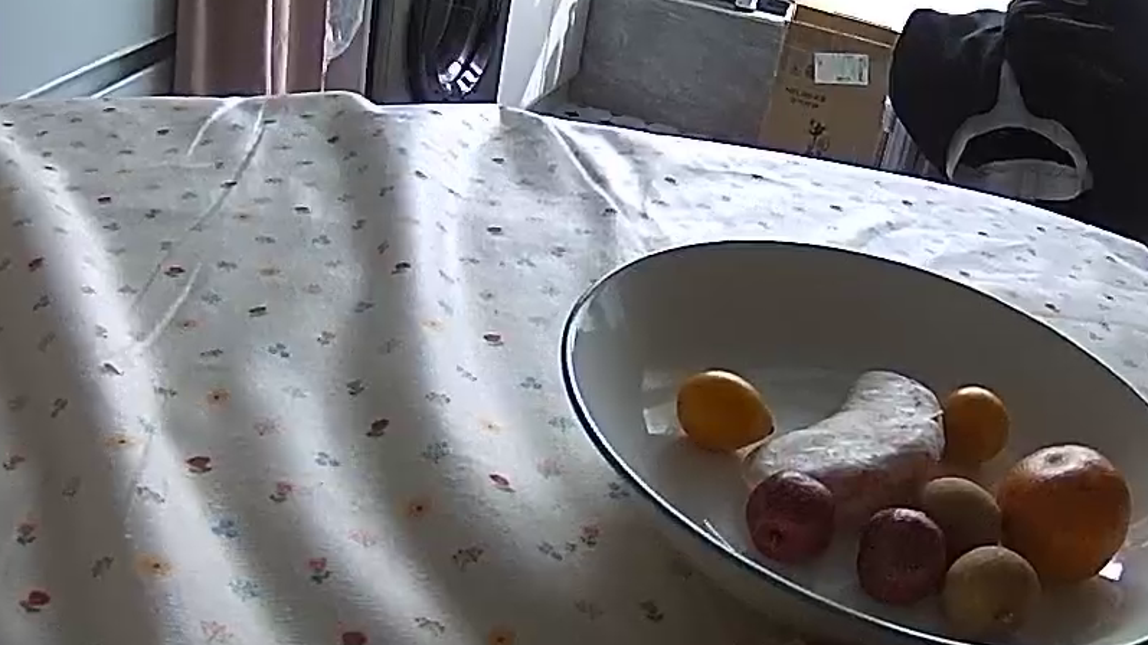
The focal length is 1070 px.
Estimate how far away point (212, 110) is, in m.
0.51
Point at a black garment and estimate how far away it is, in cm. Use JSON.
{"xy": [1102, 59], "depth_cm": 112.2}
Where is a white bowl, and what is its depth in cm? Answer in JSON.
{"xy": [798, 318], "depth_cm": 37.4}
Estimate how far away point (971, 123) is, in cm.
121.4
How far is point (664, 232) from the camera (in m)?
0.46
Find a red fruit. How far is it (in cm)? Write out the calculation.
Pixel: (790, 514)
Edge pixels: (745, 516), (834, 516)
Apparent size = 834 - 745 = 89 px
Actual size ≈ 2.4 cm
Depth = focal length · actual size / apparent size = 1070 · 2.4 / 89 = 28.9 cm
